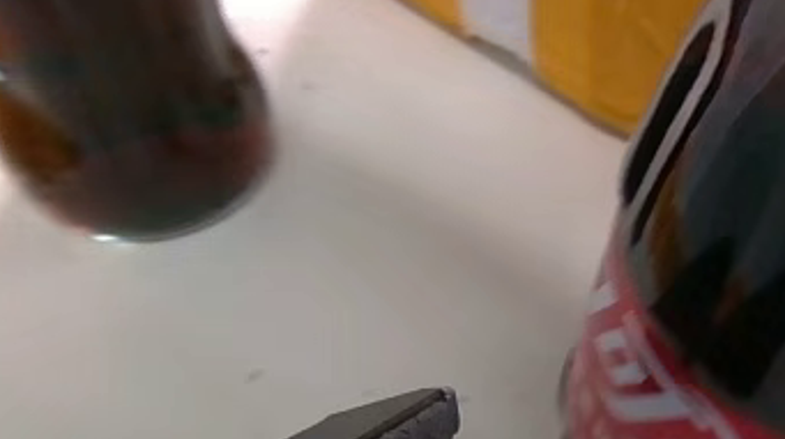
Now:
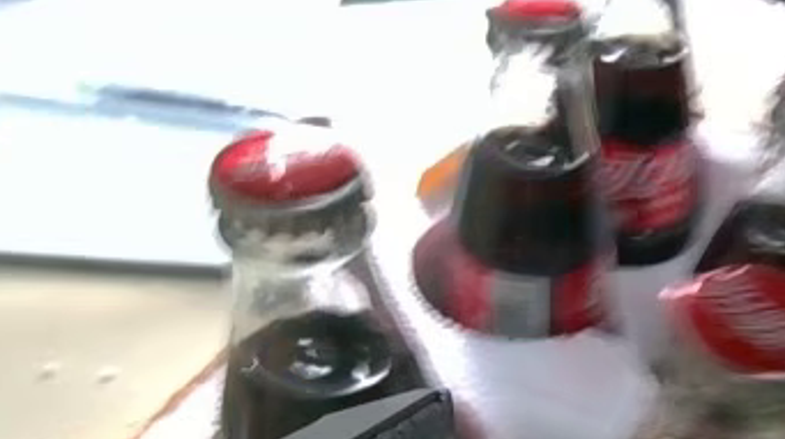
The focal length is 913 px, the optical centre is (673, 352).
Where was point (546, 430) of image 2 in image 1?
out of view
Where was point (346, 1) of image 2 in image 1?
out of view
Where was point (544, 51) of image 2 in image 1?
out of view
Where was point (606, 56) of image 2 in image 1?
out of view
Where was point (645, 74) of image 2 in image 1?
out of view
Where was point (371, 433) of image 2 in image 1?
on the gripper
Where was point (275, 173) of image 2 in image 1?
out of view
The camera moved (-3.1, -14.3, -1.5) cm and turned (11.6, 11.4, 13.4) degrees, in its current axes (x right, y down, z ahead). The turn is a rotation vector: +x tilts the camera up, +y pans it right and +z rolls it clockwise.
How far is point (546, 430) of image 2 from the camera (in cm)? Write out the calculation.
Match in image 1: out of view, so can't triangulate
Depth by eye ~ 24.5 cm
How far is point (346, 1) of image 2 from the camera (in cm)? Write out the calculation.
Match in image 1: out of view, so can't triangulate
Depth by eye ~ 59.4 cm
